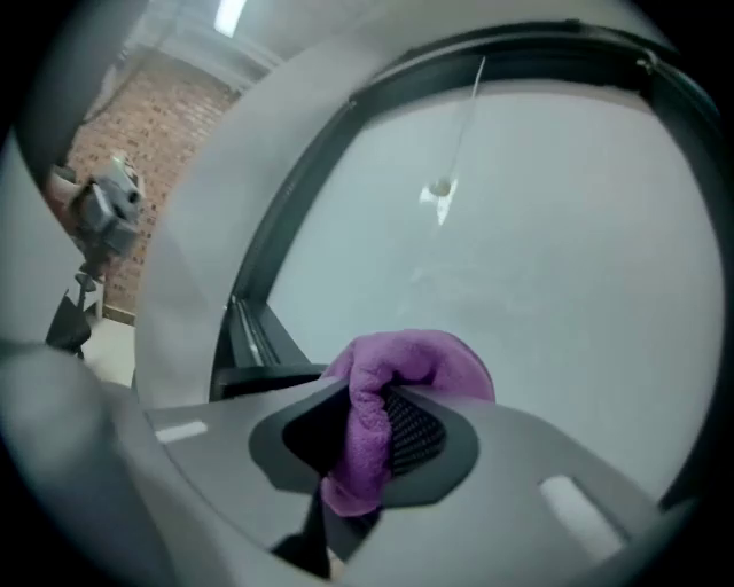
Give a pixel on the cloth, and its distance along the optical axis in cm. x=403, y=373, 9.6 cm
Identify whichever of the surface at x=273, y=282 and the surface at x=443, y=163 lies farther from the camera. The surface at x=273, y=282 is more distant.
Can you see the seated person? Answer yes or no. no
